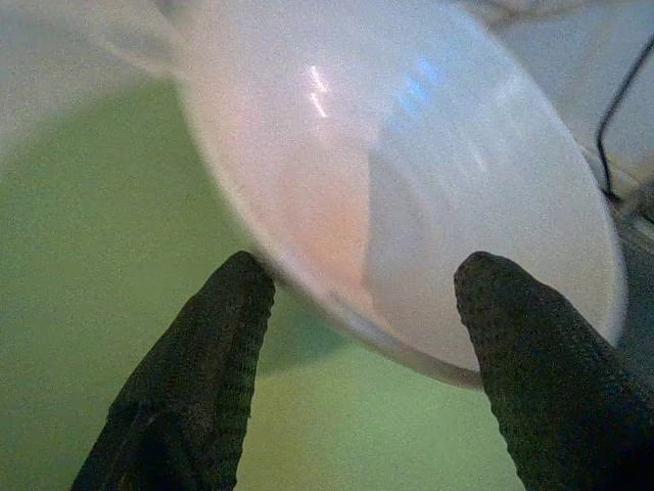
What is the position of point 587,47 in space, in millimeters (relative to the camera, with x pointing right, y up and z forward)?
(268, 209, 434)

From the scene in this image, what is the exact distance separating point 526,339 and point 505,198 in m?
0.12

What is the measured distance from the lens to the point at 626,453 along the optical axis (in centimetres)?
5.5

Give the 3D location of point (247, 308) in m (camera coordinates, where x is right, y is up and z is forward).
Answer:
(-0.016, -0.012, 0.081)

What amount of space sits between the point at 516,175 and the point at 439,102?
0.05 metres

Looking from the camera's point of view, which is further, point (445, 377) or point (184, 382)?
point (445, 377)

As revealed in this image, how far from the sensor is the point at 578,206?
0.17 metres

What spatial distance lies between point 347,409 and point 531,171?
126 millimetres

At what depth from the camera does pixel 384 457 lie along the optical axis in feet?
0.44

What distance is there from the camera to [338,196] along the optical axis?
162 mm

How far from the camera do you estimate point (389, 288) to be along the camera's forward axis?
0.502 ft

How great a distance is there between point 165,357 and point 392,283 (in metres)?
0.10

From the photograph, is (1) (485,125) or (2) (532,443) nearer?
(2) (532,443)

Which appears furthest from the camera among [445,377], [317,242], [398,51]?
[398,51]

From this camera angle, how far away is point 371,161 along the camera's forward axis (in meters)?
0.17

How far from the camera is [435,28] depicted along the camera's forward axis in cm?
17.8

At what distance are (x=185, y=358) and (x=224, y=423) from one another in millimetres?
12

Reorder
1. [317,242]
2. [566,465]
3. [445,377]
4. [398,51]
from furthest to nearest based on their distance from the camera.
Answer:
[398,51], [317,242], [445,377], [566,465]

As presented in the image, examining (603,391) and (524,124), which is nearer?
(603,391)

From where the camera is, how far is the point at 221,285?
83 mm

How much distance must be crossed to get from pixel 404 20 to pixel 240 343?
157mm

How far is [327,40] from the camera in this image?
0.16 m

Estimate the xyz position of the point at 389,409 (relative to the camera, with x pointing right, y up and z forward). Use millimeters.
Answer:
(20, -57, 144)
